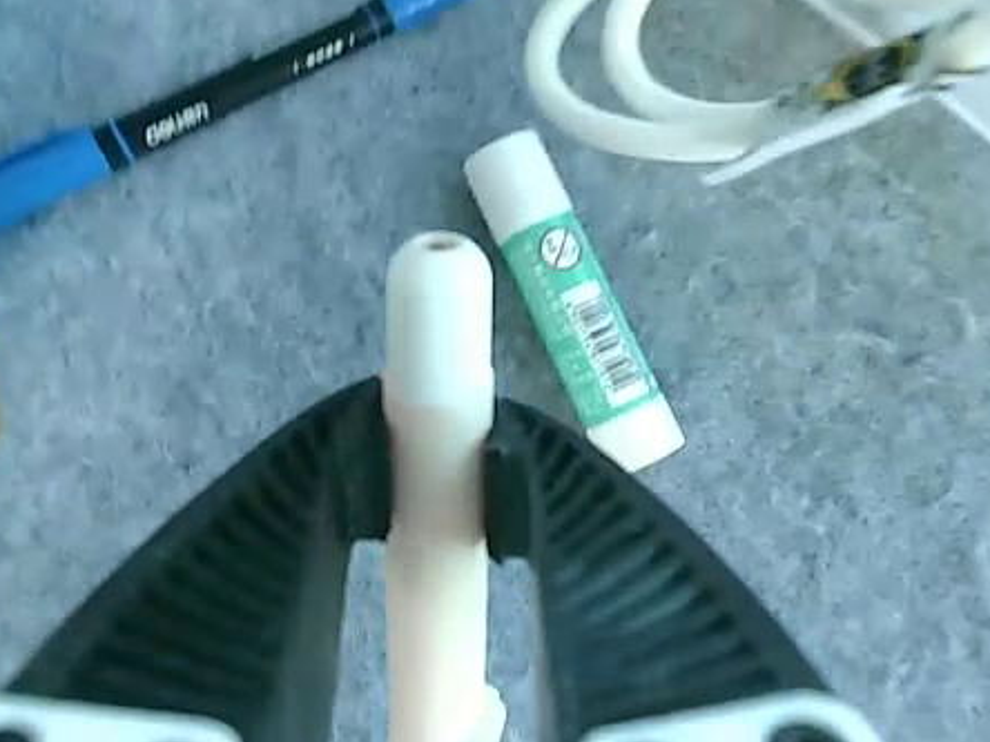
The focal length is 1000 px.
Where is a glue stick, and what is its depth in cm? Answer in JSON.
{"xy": [522, 197], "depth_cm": 23.2}
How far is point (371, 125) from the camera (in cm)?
24.6
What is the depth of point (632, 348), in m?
0.227
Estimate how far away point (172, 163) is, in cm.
23.6
